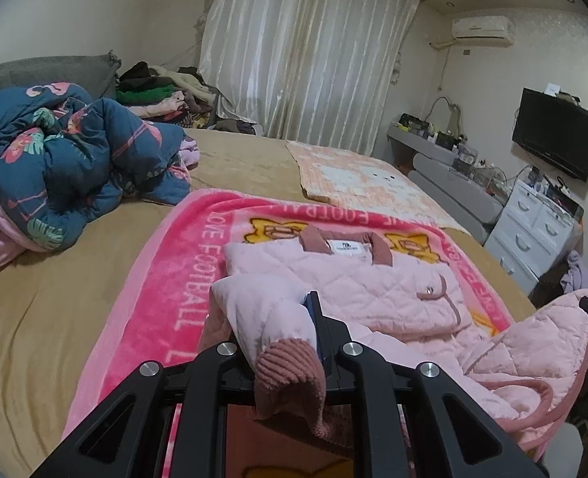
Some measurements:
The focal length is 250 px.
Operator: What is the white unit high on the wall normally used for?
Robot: It is normally used to cool or heat the air in a room.
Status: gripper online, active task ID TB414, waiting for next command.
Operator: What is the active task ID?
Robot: TB414
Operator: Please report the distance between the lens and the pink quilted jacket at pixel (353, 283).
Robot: 42.2 centimetres from the camera.
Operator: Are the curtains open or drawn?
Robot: Drawn shut
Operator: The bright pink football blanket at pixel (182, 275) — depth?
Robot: It's 46.3 centimetres away.
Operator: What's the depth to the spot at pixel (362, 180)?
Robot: 120.7 centimetres.
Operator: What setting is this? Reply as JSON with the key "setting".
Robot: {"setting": "bedroom"}
